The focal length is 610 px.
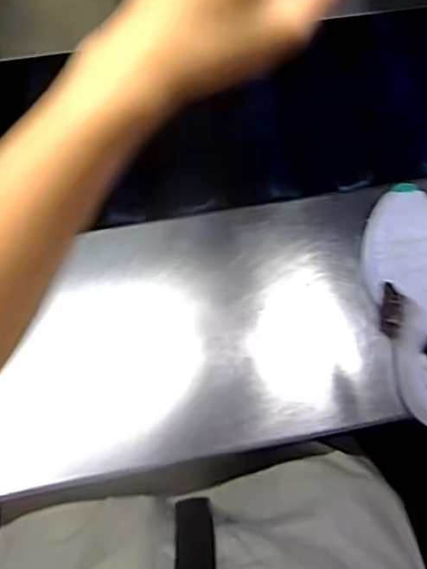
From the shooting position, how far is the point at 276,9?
0.700ft

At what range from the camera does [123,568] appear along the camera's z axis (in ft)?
1.849

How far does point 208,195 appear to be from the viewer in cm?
73.5

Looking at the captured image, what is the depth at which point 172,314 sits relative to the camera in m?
0.930

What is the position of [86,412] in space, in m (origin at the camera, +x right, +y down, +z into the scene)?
(-0.175, 0.166, 0.927)

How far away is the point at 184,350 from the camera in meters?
0.950

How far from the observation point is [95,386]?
0.927 meters

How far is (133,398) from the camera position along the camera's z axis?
3.133 feet

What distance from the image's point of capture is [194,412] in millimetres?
768

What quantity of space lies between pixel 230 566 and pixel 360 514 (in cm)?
15.1

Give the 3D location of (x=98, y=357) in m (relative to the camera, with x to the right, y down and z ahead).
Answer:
(-0.163, 0.093, 0.924)

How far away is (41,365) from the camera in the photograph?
89.3 cm

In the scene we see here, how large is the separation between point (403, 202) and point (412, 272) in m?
0.074

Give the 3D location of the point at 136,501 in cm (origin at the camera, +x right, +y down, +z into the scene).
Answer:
(-7.2, 19.6, 65.2)
